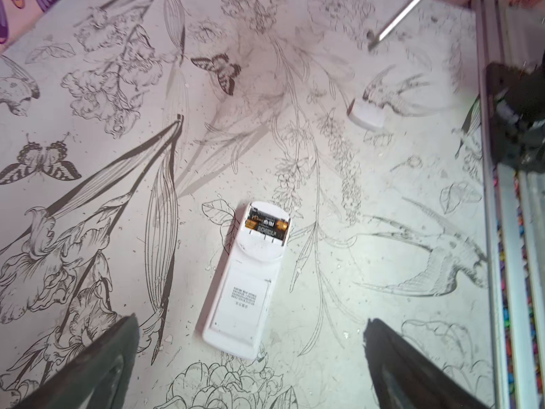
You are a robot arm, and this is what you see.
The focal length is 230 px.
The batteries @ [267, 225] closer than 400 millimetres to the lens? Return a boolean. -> True
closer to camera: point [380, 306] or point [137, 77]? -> Point [380, 306]
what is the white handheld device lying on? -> a surface with a flower and bird pattern
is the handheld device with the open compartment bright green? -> no, it's white
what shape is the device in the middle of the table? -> it's a long, slim rectangle with rounded ends.
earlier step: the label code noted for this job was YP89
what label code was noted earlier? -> the label code noted was YP89.
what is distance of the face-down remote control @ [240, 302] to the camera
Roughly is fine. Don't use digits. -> Two hundred thirty millimetres
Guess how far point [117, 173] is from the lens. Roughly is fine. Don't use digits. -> Two hundred sixty-six millimetres
